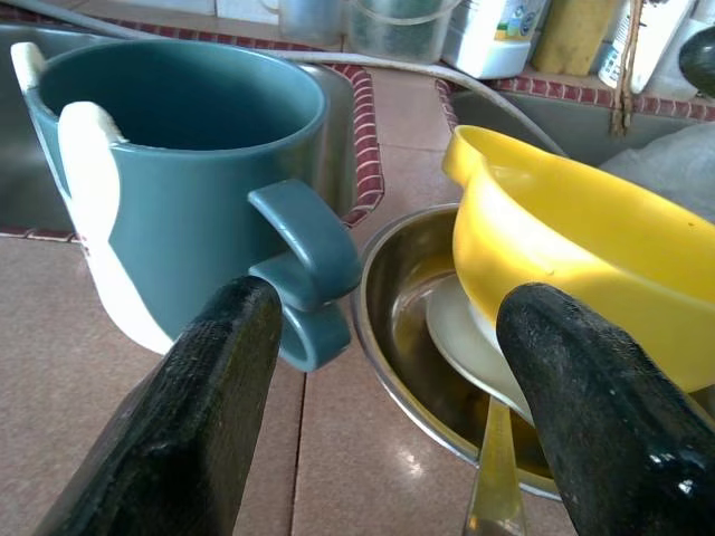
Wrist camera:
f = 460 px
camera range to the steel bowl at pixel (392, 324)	18.4cm
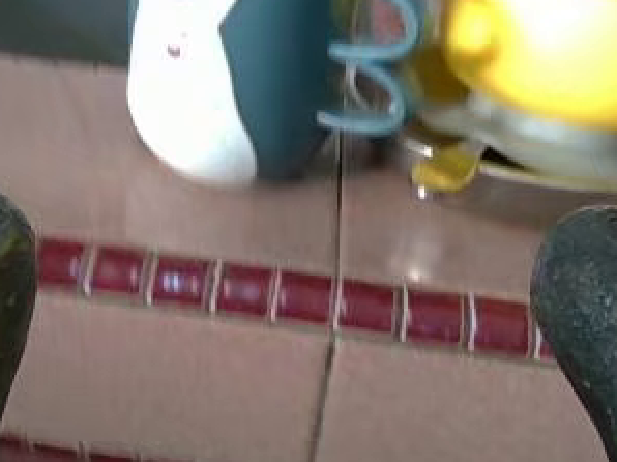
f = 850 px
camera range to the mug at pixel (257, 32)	25.8cm
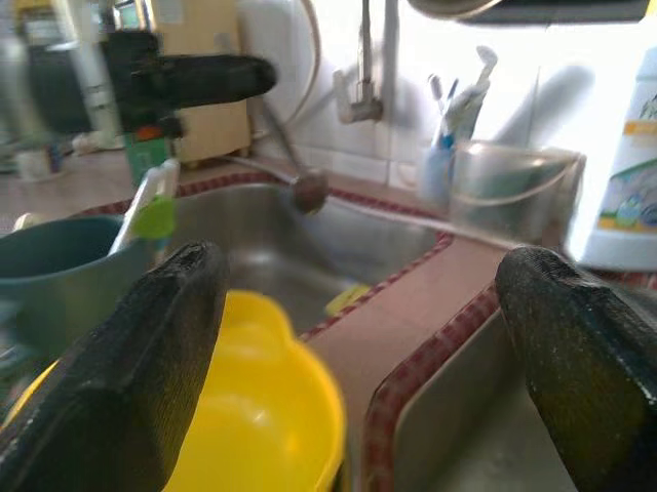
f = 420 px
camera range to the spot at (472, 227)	42.8cm
